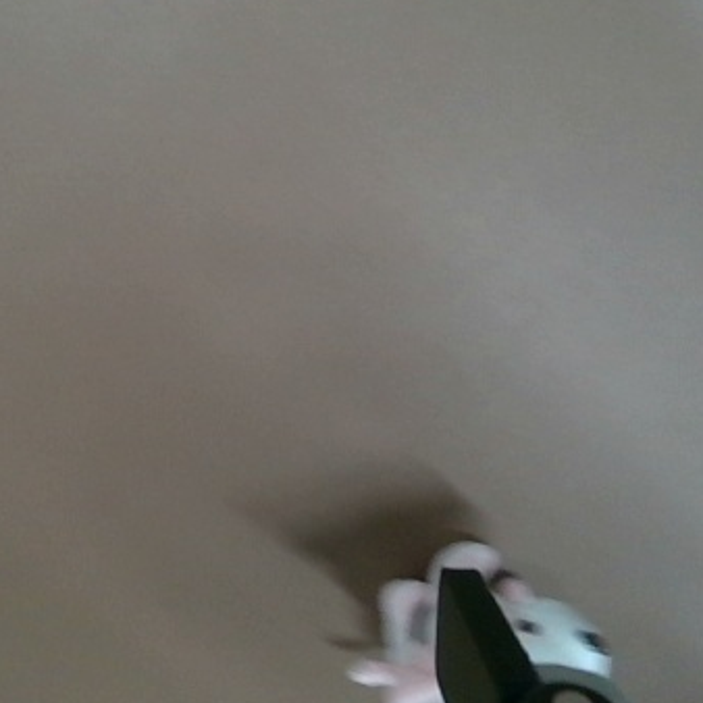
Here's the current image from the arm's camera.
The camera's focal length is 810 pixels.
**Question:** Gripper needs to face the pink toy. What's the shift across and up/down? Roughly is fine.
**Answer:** right: 206 mm, down: 177 mm

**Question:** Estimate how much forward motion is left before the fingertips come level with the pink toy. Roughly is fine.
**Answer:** 346 mm

